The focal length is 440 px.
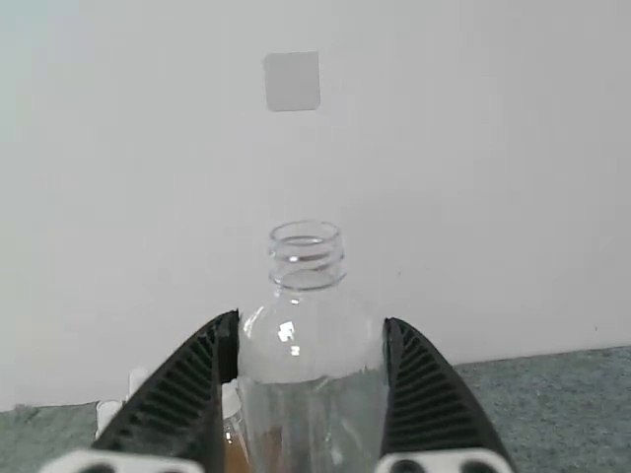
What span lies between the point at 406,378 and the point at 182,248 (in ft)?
1.669

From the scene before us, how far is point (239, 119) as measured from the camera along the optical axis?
515 mm

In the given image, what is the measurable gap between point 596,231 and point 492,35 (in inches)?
11.24

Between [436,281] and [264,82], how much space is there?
33.5 centimetres

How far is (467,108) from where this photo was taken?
0.523 meters

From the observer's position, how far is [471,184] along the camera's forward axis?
21.83 inches

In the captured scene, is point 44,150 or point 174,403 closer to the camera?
point 174,403

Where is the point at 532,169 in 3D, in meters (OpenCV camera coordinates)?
(0.257, -0.083, 0.551)

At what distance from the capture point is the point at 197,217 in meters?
0.555

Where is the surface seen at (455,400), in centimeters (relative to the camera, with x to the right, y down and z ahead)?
(2.7, 3.4, 9.2)

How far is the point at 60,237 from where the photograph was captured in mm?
558

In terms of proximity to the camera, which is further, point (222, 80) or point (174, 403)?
point (222, 80)

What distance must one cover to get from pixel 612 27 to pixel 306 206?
405 millimetres

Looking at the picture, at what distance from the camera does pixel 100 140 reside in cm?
51.7

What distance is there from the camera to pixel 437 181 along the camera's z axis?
0.552 m

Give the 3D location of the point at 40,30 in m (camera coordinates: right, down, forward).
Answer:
(-0.304, -0.222, 0.474)

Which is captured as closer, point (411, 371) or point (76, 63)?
point (411, 371)

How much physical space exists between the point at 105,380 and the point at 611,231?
722 mm

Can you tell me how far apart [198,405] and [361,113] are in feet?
1.532

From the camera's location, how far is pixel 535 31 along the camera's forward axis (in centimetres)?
49.8

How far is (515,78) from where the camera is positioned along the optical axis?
51.4 cm
